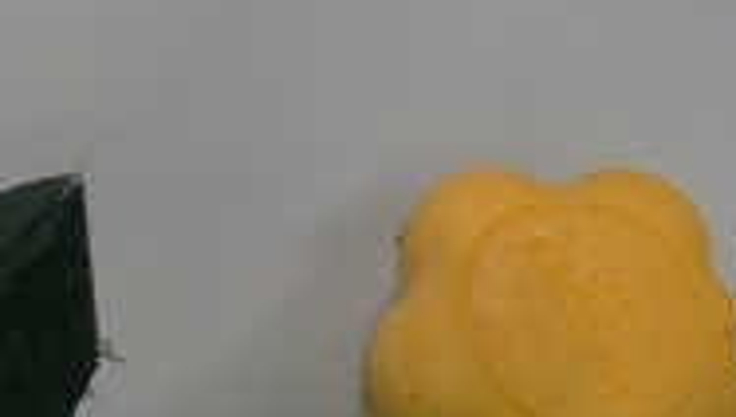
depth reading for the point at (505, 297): 13.0 centimetres.
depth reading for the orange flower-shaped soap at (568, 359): 12.7 centimetres.
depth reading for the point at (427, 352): 12.7 centimetres.
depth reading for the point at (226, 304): 16.4 centimetres.
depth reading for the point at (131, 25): 19.5 centimetres.
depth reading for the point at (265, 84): 18.9 centimetres.
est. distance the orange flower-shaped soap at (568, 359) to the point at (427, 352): 2.1 centimetres.
